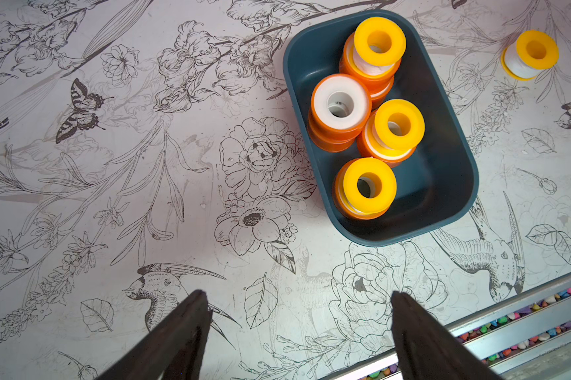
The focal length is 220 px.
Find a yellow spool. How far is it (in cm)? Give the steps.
Pixel: (379, 33)
Edge pixels: (356, 30), (403, 53)
Span in pixels = √((403 − 356)² + (53 − 30)²) = 52 px
Real span ≈ 5.9 cm
Distance from the camera = focal length × real span ÷ span in pixels = 220 × 5.9 ÷ 52 = 25.0 cm
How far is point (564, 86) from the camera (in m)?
0.319
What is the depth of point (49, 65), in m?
0.332
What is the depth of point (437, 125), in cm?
26.6
